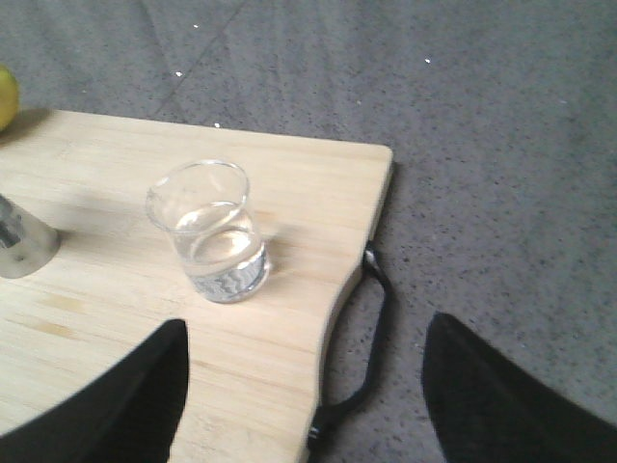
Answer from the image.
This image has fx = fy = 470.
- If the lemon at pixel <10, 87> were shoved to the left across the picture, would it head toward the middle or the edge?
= the edge
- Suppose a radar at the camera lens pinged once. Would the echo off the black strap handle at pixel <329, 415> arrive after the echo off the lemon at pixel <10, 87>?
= no
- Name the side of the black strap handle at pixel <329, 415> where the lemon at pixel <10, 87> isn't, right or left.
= right
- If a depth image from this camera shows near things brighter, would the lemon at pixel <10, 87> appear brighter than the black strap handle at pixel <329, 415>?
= no
